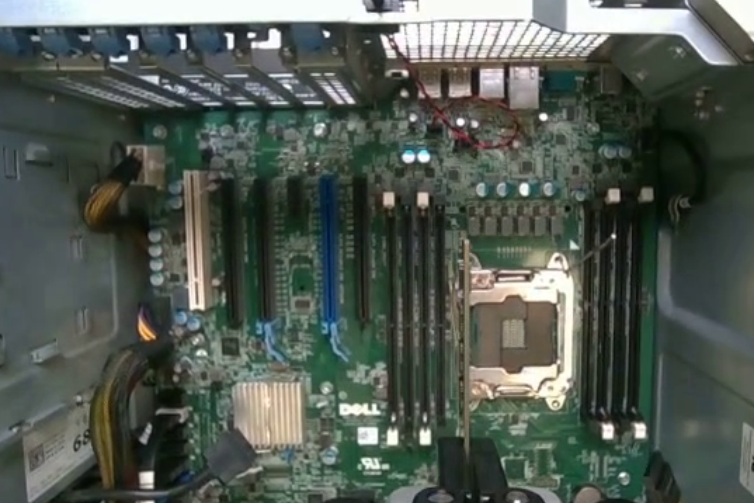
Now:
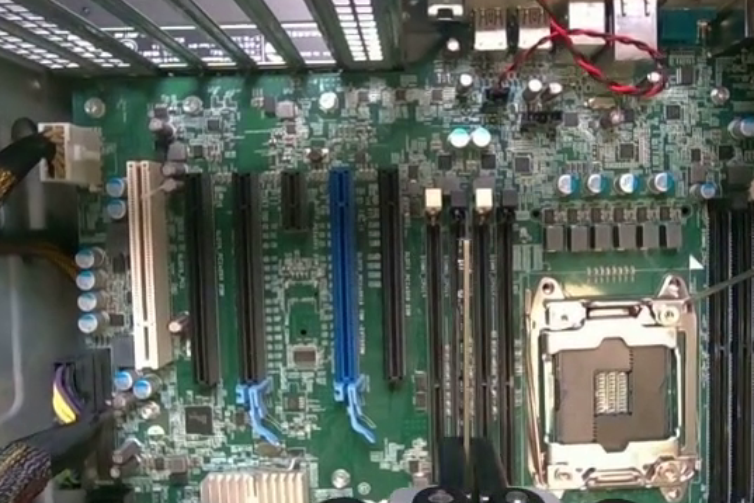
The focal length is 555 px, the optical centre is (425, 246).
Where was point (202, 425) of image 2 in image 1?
[233, 349]
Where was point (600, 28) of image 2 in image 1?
[500, 88]
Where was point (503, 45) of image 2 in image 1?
[438, 94]
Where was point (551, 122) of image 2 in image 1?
[473, 146]
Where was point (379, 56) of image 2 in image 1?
[353, 102]
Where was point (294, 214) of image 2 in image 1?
[296, 207]
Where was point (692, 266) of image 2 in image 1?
[572, 247]
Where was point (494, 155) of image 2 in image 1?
[434, 168]
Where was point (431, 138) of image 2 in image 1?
[390, 155]
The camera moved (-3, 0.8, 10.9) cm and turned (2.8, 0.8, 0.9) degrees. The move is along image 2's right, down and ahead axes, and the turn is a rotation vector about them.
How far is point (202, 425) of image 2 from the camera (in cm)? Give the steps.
Same point in image 1: (233, 349)
Lens distortion: small
With the camera's turn undone = (233, 349) rotated by (-2.8, -0.8, -0.9) degrees = (224, 381)
Parallax in y = 381 - 425 = -44 px
Pixels from centre = 381 - 246 = 135 px
Depth = (focal length * move down - pixels from centre * move ahead) / parallax = (555 * 0.8 - 135 * 10.9) / (-44) = (444 - 1471.5) / (-44) = -1027.5 / (-44) = 23.4 cm
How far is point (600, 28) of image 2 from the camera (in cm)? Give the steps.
Same point in image 1: (500, 88)
Lens distortion: small
With the camera's turn undone = (500, 88) rotated by (-2.8, -0.8, -0.9) degrees = (489, 116)
Parallax in x = 489 - 600 = -111 px
Pixels from centre = 489 - 425 = 64 px
Depth = (focal length * move right - pixels from centre * move ahead) / parallax = (555 * (-3) - 64 * 10.9) / (-111) = (-1665 - 697.6) / (-111) = -2362.6 / (-111) = 21.3 cm
